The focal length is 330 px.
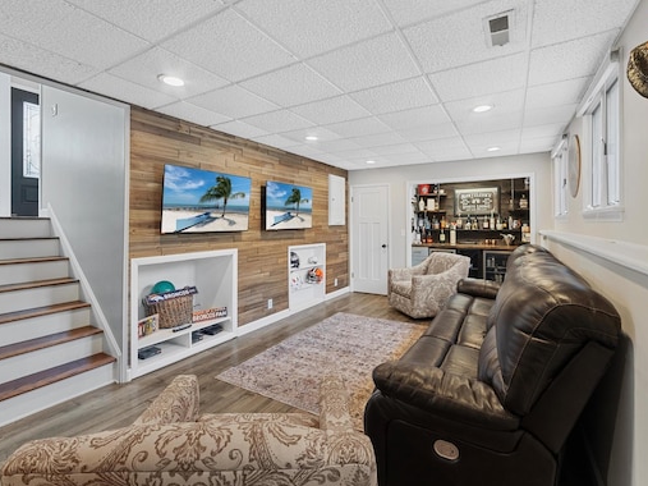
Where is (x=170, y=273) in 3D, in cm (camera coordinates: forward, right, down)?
(361, -168, 32)

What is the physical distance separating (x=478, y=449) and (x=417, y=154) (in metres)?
4.24

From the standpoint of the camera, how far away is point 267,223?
4313 millimetres

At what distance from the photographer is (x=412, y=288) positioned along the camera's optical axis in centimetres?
467

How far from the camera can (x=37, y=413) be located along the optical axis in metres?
2.37

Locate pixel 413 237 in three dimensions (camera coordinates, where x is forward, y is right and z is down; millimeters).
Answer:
(6885, 1844, -133)

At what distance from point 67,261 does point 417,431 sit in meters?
3.57

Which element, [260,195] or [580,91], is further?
[260,195]

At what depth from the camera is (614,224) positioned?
2.01m

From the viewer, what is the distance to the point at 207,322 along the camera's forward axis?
3.66 meters

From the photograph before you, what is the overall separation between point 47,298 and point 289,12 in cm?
316

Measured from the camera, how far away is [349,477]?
705 millimetres

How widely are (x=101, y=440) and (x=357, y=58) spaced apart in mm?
2174

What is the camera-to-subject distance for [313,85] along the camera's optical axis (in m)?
2.45

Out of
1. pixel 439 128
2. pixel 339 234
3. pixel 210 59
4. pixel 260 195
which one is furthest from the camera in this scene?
pixel 339 234

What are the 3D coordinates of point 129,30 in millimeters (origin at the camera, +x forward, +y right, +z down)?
(1727, -1045, -1147)

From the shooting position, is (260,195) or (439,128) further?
(260,195)

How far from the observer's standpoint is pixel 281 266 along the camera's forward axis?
15.5ft

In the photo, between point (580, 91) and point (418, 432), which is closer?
point (418, 432)

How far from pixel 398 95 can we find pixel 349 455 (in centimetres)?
259

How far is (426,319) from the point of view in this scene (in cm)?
465

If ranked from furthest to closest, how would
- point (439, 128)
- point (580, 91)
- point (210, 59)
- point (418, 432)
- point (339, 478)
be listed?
point (439, 128) > point (580, 91) > point (210, 59) > point (418, 432) > point (339, 478)

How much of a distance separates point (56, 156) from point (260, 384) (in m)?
3.28
